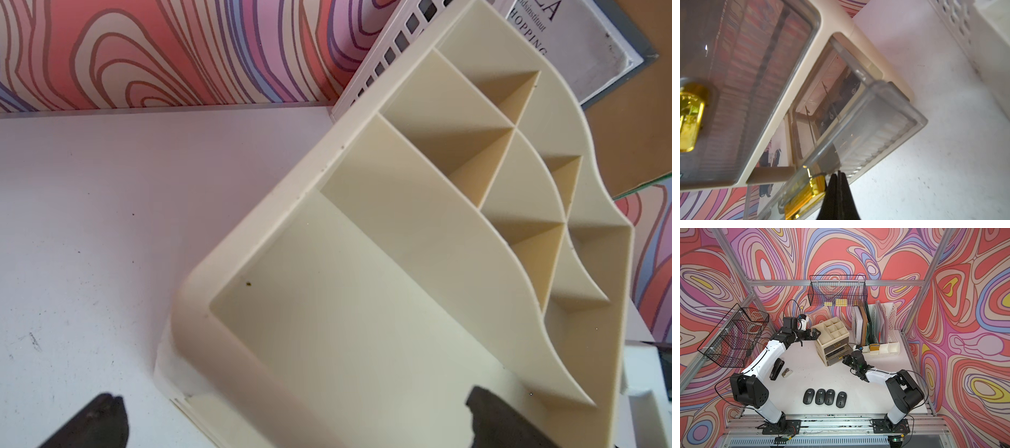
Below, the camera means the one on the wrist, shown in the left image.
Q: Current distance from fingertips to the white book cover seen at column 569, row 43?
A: Roughly 12.2 inches
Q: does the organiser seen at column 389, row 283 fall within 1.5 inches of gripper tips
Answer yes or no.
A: No
